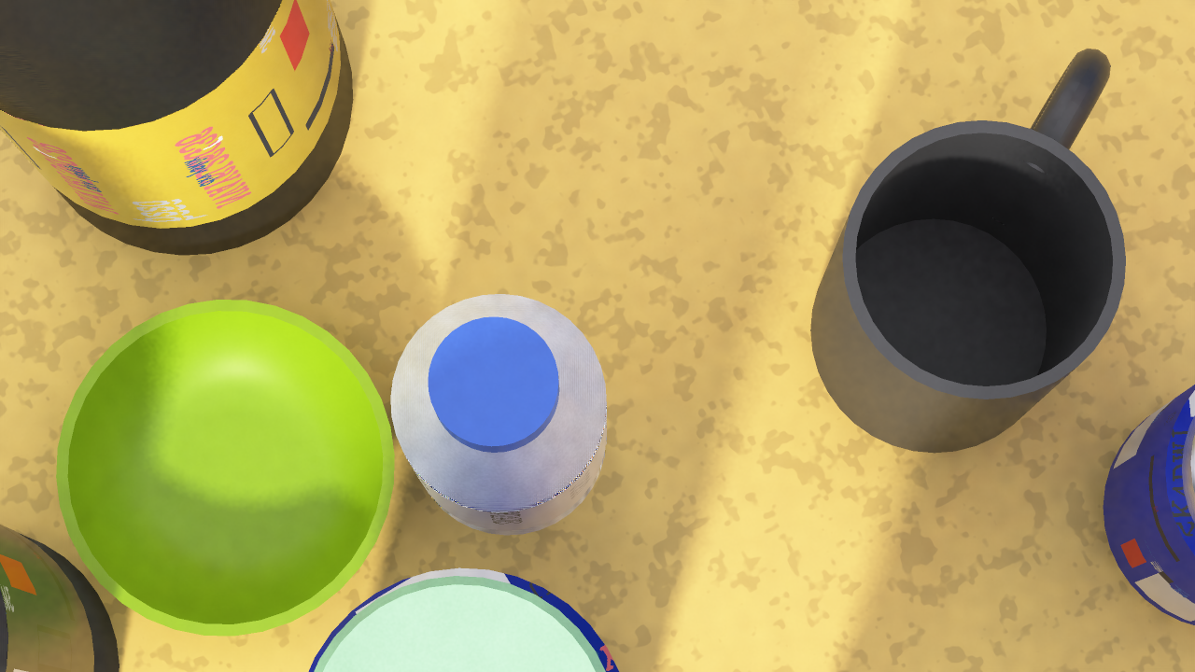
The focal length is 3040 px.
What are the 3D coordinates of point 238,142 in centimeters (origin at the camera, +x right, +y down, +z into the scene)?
(-8.4, -4.5, 71.3)

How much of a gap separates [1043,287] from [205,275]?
22.3 cm

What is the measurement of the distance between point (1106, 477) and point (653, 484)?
120 millimetres

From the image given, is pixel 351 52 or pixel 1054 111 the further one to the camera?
pixel 351 52

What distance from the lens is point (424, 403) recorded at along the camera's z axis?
0.715 metres

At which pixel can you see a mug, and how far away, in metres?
(971, 275), 0.809 metres

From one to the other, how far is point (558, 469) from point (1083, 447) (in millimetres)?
162

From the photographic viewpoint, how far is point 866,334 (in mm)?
698

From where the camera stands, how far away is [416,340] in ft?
2.393

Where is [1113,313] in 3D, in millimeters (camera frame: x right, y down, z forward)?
(119, -5, 699)

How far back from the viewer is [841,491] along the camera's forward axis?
80.5cm

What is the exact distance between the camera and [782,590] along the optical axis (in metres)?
0.801

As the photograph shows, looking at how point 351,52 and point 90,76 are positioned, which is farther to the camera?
point 351,52

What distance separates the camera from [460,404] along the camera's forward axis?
69.5cm

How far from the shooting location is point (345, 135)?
81.8 centimetres

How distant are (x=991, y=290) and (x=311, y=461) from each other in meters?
0.186

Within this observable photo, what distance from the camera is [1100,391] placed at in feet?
2.652

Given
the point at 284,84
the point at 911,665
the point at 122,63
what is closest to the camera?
the point at 122,63
